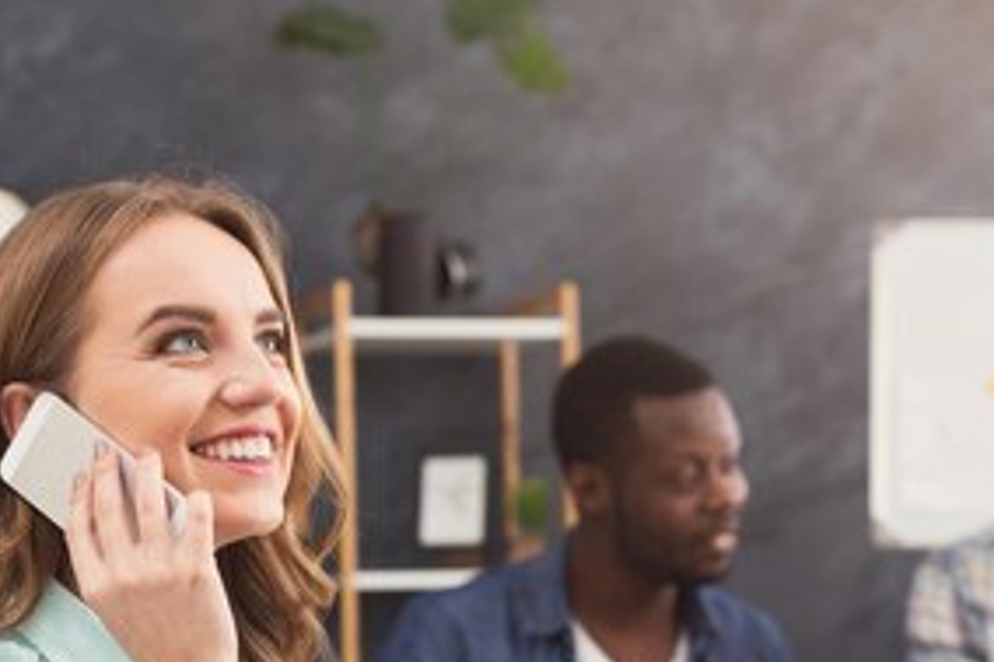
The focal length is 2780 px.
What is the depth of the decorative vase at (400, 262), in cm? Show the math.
Opposite edges: (404, 210), (404, 315)
Physical size ~ 16.3 cm
Size in pixels = 315 - 210 = 105 px
Distance from the camera = focal length * physical size / size in pixels = 2780 * 16.3 / 105 = 431.6 cm
